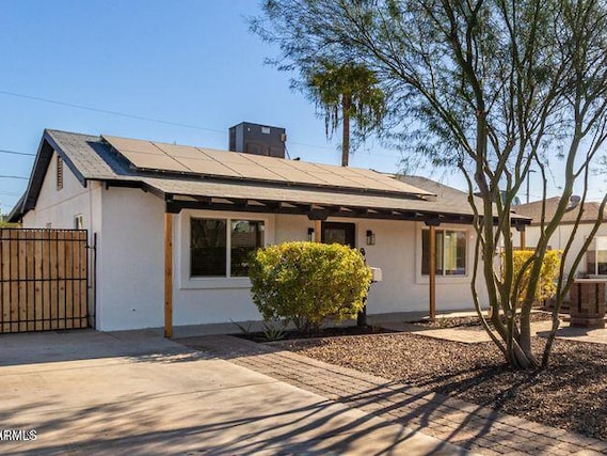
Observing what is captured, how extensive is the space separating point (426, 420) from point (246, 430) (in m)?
1.60

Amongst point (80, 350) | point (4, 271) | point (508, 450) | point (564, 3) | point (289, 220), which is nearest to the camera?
point (508, 450)

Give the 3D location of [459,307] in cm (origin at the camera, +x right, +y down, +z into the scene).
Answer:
(404, 205, 1458)

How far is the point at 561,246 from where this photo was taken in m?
18.5

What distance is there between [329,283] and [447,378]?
9.97ft

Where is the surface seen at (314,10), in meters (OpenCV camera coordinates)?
(0.14, -2.80, 7.20)

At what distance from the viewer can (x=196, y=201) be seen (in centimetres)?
982

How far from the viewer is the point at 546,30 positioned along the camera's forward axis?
6.77 meters

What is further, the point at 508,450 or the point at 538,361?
the point at 538,361

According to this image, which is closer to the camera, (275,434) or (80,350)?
(275,434)

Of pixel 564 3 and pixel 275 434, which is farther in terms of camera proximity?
pixel 564 3

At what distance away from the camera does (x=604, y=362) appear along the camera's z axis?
7.52 m

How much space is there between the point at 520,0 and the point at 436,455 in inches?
205

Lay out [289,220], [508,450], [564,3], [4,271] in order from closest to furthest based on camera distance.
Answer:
[508,450] → [564,3] → [4,271] → [289,220]

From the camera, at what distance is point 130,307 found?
10.2 metres

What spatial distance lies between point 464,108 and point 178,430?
18.4 feet

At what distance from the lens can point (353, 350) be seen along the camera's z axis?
8.27 meters

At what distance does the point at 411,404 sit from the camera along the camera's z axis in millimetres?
5492

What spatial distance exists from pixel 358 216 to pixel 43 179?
8.90m

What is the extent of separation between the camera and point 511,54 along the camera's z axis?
7.11 m

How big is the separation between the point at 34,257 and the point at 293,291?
4684 millimetres

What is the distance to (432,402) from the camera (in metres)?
5.58

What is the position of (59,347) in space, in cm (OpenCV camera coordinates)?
(-359, 176, 822)
